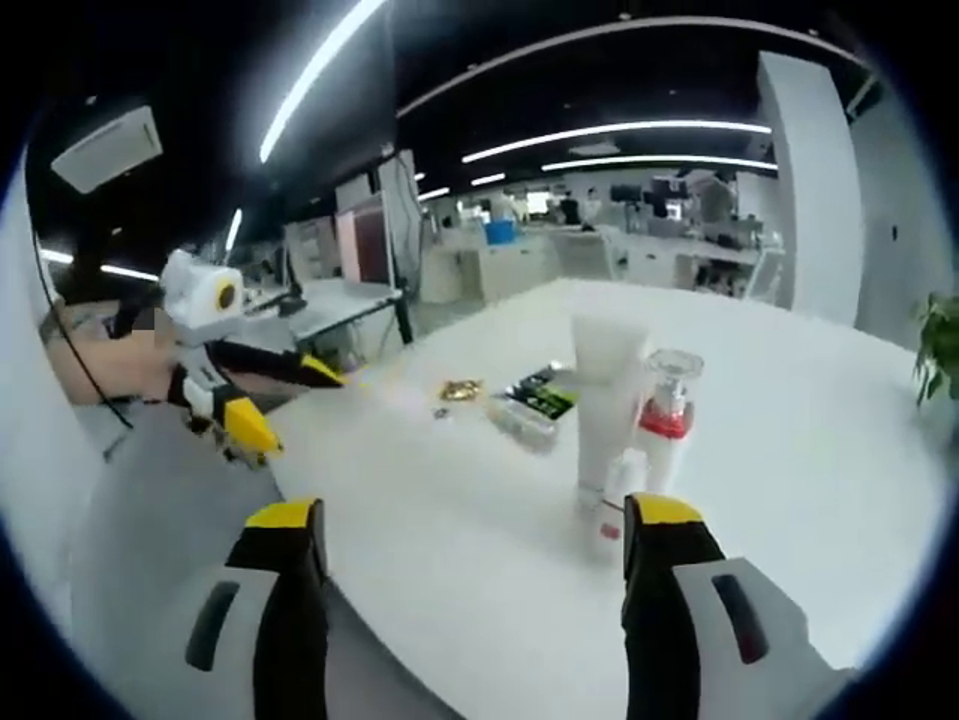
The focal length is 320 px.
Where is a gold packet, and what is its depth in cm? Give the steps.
Location: (454, 390)
Opposite edges: (440, 392), (481, 389)
Span in pixels = sqrt((481 - 440)**2 + (392 - 389)**2) = 41 px
True span ~ 7.0 cm
Distance = focal length * true span / span in pixels = 320 * 7.0 / 41 = 54.6 cm
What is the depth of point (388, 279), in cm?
71.2
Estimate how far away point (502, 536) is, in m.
0.268
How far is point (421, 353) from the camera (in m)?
0.724
